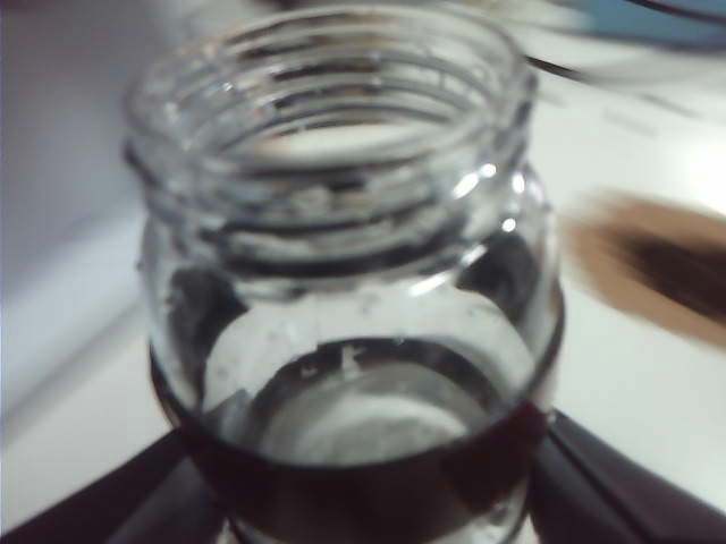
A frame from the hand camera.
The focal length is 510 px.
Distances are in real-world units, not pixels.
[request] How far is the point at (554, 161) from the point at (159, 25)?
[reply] Just about 219 millimetres.
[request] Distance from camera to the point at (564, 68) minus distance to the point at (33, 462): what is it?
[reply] It's 179 millimetres farther away.
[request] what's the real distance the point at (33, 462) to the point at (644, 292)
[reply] About 264 millimetres apart.
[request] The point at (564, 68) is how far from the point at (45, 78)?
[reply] Estimated: 336 millimetres.
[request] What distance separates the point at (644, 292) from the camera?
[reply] Roughly 224 millimetres.
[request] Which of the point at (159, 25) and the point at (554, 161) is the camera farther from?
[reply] Looks like the point at (554, 161).
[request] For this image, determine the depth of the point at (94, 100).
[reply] Close to 233 millimetres.
